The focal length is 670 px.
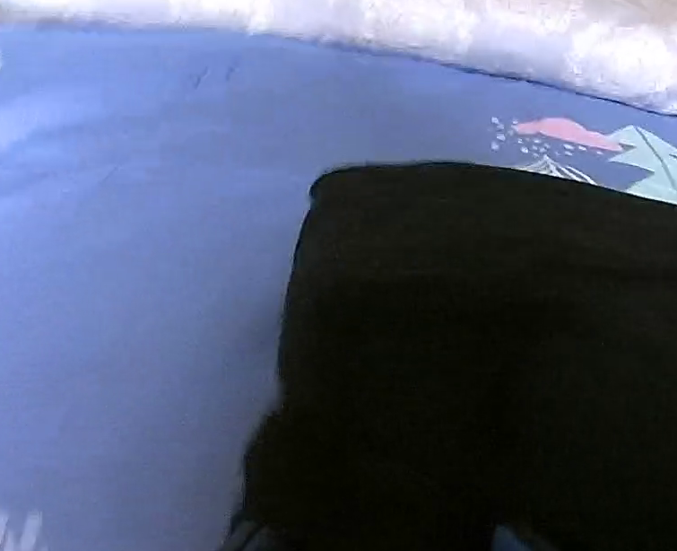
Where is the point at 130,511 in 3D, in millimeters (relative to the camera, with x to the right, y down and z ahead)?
(-67, 73, 195)

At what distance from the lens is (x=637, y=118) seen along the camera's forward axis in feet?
1.77

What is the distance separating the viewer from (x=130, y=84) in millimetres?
488

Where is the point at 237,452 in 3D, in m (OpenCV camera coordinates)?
(-0.035, 0.059, 0.219)

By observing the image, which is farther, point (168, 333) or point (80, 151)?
point (80, 151)

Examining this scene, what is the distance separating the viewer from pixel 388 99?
494 millimetres

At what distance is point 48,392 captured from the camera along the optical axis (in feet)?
0.76

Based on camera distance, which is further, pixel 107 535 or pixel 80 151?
pixel 80 151

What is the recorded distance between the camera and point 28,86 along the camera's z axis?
1.601ft

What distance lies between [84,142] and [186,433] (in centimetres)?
25.5

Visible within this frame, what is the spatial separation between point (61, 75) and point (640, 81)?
0.51 metres

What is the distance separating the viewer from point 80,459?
0.21m

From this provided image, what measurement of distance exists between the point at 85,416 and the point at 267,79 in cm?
35.1

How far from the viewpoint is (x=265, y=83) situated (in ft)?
1.64

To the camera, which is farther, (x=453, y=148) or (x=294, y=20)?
(x=294, y=20)

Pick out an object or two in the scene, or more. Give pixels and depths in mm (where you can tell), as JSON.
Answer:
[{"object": "black pants", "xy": [599, 376]}, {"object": "blue printed bed sheet", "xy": [61, 321], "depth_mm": 265}]

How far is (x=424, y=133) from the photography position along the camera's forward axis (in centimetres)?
44.7

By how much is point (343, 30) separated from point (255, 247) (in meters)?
0.35
